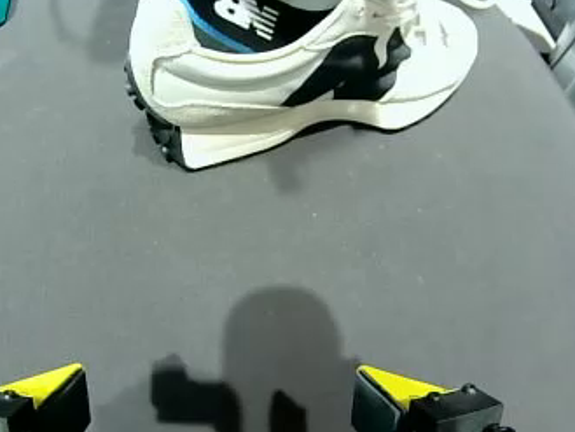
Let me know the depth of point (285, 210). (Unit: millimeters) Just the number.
247
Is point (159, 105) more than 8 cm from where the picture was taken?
Yes.
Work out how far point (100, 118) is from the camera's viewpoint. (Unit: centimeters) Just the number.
25.7
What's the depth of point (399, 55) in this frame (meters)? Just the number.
0.230
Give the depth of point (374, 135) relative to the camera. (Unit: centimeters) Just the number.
27.7
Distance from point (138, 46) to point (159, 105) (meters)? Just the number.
0.039
